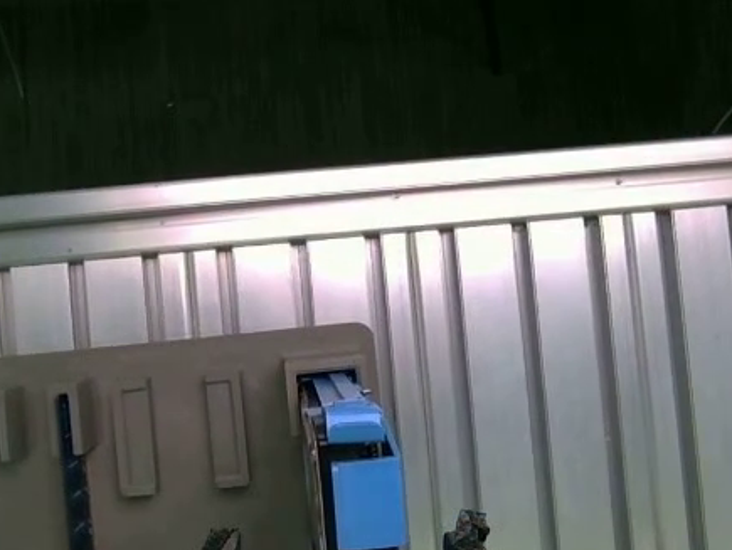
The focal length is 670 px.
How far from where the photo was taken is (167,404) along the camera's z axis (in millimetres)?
334

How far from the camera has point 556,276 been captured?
1.210ft

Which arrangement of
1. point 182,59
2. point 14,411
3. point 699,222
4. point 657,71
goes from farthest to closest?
1. point 657,71
2. point 182,59
3. point 699,222
4. point 14,411

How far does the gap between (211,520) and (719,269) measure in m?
0.302

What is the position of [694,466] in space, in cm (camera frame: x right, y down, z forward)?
(17.5, 10.3, 37.2)

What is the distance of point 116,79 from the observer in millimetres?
1140

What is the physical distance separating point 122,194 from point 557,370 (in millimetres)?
251

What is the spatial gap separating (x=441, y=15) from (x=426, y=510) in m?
1.036

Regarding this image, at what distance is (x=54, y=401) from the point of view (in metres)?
0.305

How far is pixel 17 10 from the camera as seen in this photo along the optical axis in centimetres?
112.3

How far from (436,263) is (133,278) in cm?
16.2

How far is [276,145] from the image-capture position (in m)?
1.167

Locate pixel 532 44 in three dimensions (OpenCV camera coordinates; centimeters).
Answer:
(29.6, -41.3, 122.0)

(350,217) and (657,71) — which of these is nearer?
(350,217)

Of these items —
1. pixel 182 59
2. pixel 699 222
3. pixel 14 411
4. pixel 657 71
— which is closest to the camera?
pixel 14 411

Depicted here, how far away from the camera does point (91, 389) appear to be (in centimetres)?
32.5

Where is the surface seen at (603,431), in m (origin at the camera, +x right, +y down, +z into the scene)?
(0.126, 0.084, 0.368)

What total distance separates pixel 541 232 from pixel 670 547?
181 millimetres

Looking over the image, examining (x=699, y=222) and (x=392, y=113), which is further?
(x=392, y=113)

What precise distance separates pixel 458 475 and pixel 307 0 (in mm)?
1026

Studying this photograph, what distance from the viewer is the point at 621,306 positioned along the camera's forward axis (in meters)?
0.372

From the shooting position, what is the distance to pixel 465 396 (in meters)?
0.361

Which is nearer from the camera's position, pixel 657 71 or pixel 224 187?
pixel 224 187
